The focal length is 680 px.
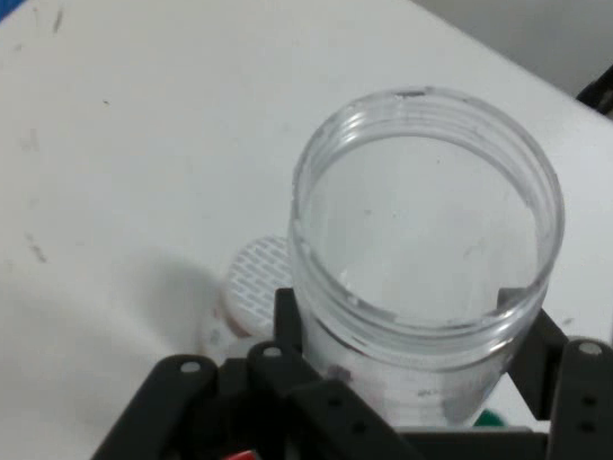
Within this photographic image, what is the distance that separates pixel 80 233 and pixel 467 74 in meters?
0.437

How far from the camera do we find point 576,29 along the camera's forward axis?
1.023 meters

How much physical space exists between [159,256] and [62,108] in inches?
5.86

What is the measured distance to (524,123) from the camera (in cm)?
71.9

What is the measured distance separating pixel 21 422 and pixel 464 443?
38.5 cm

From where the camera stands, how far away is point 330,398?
0.386 feet

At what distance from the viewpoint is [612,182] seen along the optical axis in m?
0.715

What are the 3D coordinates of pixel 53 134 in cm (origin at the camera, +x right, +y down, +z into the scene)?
(-19.8, -7.5, 53.5)

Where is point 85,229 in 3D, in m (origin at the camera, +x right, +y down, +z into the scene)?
(-0.165, 0.000, 0.506)

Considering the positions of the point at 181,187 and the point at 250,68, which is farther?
the point at 250,68

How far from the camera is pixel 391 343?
156 millimetres

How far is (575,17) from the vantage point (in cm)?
100.9

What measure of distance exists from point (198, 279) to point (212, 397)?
0.383 metres

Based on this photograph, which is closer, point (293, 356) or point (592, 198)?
point (293, 356)

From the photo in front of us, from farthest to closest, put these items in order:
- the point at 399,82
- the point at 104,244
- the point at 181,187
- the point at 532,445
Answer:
the point at 399,82 → the point at 181,187 → the point at 104,244 → the point at 532,445

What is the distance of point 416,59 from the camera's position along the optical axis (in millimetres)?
717

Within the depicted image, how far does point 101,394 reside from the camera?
452mm

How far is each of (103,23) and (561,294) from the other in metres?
0.474

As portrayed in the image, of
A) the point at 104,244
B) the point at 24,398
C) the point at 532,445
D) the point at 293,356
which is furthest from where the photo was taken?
the point at 104,244

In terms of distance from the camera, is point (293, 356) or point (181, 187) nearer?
point (293, 356)

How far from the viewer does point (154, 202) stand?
53.6 centimetres

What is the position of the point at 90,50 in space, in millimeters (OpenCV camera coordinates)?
(-184, -154, 586)

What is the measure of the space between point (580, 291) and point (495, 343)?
0.514 m
